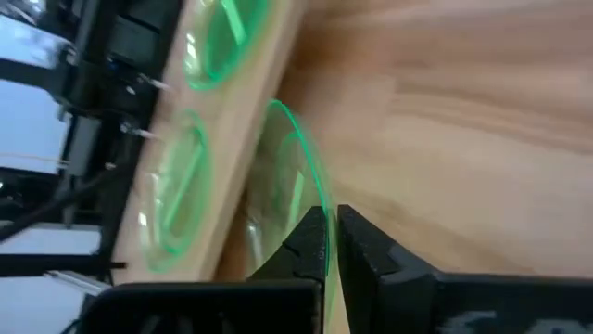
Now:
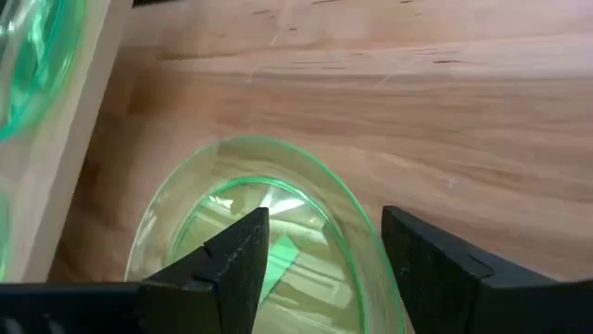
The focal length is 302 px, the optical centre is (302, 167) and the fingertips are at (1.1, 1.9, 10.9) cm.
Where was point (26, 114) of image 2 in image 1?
[225, 68]
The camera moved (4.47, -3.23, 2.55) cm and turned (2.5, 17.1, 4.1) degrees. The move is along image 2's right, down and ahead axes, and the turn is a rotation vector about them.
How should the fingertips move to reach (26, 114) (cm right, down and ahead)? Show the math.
In image 1: (225, 68)
Lens distortion: small
With the camera's turn undone = (225, 68) rotated by (-2.5, -17.1, -4.1) degrees = (112, 80)
Shift in x = 112 - 26 = 86 px
Pixels from centre = 112 - 302 = -190 px
Depth = (focal length * move right - pixels from centre * move ahead) / shift = (302 * 4.47 - (-190) * 2.55) / 86 = (1349.94 - (-484.5)) / 86 = 1834.44 / 86 = 21.3 cm
Right of the camera: about -19.8 cm
Down from the camera: about -3.8 cm
From the fingertips = (right, down, depth) - fingertips = (-19.8, -3.8, 21.3) - (1.1, 1.9, 10.9) = (-20.9, -5.7, 10.4) cm
Would the fingertips close on that exact spot? no
